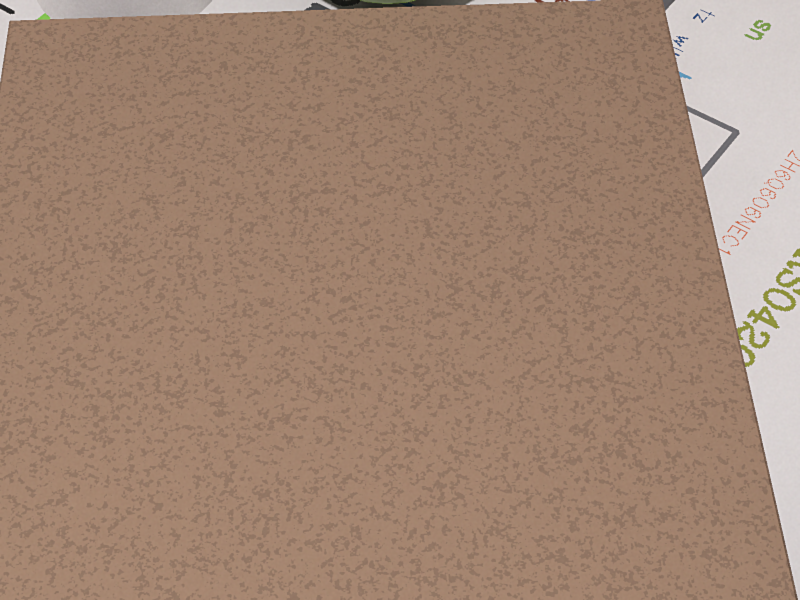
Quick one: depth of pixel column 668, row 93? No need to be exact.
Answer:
Pixel column 668, row 93 has a depth from the camera of 509 mm.
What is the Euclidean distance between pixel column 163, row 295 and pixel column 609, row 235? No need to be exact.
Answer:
The direct distance between pixel column 163, row 295 and pixel column 609, row 235 works out to 129 mm.
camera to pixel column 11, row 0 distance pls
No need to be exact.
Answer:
The distance from the camera to pixel column 11, row 0 is 578 mm.
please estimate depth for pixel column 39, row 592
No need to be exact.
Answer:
The camera sees pixel column 39, row 592 at a depth of 400 mm.
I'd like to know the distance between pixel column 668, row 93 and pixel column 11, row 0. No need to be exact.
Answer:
The estimated distance from pixel column 11, row 0 to pixel column 668, row 93 is 236 mm.
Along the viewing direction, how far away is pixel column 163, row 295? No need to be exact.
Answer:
The distance from the camera to pixel column 163, row 295 is 459 mm.
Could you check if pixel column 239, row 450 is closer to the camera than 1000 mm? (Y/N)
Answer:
Y
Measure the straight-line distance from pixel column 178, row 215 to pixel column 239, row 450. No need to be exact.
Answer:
The straight-line distance between pixel column 178, row 215 and pixel column 239, row 450 is 85 mm.
